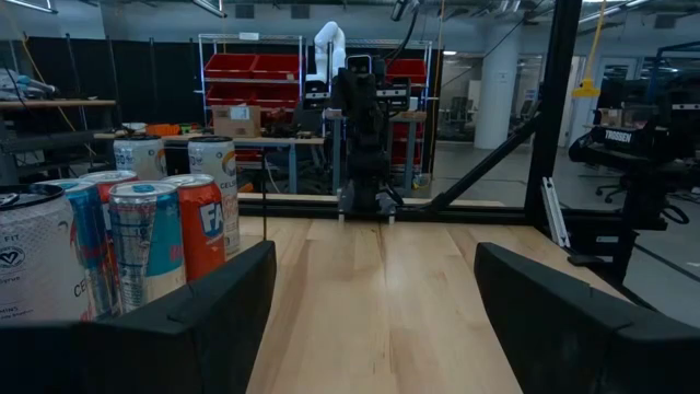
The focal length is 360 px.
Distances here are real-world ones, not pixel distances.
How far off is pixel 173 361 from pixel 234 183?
44.2 centimetres

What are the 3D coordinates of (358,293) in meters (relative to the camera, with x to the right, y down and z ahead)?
(0.008, 0.127, 0.481)

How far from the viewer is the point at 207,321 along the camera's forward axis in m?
0.06

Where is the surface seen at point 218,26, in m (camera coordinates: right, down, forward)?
(-1.812, -2.343, 4.745)

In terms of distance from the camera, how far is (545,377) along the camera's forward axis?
7.8 cm

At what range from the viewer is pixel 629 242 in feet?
2.48

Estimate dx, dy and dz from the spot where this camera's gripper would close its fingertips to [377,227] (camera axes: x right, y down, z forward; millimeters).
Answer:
(43, 36, 629)

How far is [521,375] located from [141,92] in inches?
193.59

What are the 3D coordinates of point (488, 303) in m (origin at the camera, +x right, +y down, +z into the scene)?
(0.039, 0.029, 0.100)

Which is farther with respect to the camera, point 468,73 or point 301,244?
point 468,73

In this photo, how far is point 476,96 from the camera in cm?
501.2

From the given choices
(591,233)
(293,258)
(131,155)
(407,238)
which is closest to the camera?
(131,155)

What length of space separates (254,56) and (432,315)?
3.85 m

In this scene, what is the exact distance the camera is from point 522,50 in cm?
491.1

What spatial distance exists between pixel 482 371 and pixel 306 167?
3429 millimetres

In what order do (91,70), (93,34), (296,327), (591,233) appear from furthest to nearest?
(93,34) → (91,70) → (591,233) → (296,327)

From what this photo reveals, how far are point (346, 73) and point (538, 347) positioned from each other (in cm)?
50.8

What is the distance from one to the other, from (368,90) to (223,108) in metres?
2.70

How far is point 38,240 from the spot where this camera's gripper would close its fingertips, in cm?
18.7

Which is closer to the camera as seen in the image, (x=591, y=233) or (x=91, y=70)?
(x=591, y=233)

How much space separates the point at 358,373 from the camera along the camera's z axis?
1.121 feet

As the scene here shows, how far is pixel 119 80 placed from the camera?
4.07 meters

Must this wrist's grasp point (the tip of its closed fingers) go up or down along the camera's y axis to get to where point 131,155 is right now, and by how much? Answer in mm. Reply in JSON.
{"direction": "up", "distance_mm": 74}

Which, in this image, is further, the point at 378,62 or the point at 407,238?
the point at 407,238

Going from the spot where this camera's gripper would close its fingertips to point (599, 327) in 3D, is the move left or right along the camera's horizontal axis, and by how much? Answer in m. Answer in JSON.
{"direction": "right", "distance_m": 0.035}

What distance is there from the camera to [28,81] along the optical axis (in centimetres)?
353.0

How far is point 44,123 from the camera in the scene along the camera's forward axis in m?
3.55
